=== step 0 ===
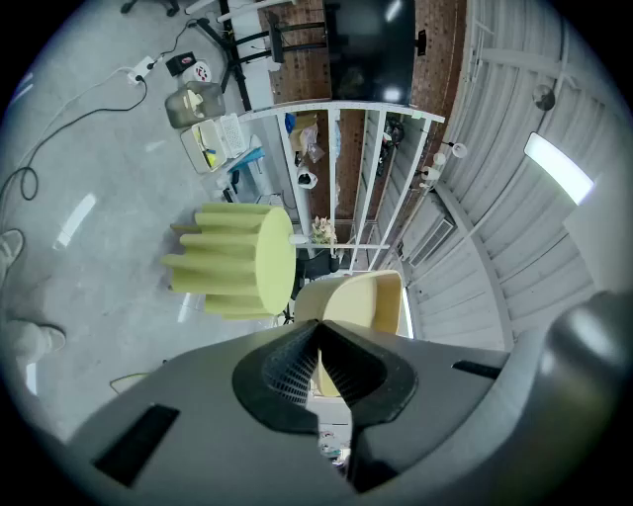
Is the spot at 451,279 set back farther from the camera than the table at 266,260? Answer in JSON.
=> {"value": true}
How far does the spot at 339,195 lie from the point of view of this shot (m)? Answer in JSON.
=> {"value_m": 2.63}
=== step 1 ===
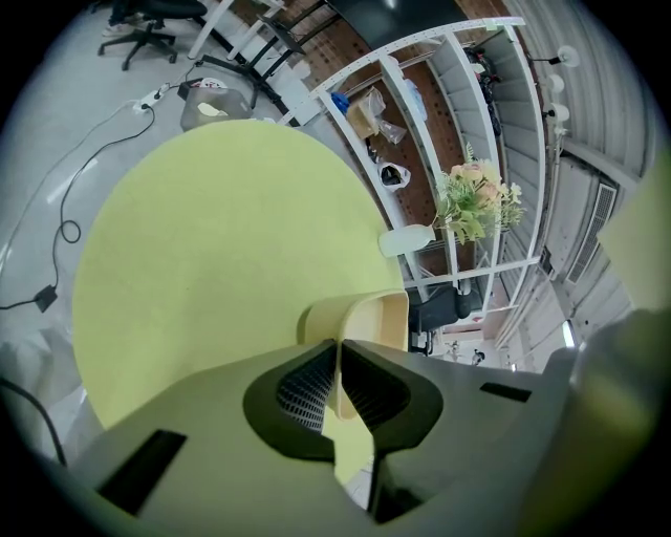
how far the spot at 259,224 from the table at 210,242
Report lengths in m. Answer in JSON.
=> {"value_m": 0.05}
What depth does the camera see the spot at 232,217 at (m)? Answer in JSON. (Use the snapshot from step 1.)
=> {"value_m": 0.12}
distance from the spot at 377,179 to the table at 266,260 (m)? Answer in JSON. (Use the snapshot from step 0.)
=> {"value_m": 2.36}
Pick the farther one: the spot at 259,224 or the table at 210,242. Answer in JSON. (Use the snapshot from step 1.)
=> {"value": "spot at 259,224"}
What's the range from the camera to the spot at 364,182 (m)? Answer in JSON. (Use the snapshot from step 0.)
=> {"value_m": 1.98}
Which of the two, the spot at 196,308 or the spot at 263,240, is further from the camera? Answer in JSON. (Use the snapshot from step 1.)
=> {"value": "spot at 263,240"}
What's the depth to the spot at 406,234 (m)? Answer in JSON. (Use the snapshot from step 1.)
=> {"value_m": 0.36}
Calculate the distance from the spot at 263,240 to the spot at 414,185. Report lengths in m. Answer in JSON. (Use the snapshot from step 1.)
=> {"value_m": 2.07}
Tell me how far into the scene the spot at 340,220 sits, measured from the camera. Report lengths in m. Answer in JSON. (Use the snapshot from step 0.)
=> {"value_m": 3.10}
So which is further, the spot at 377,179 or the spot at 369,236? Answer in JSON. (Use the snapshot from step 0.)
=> {"value": "spot at 369,236"}
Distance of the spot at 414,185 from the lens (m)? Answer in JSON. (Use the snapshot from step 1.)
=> {"value_m": 1.69}
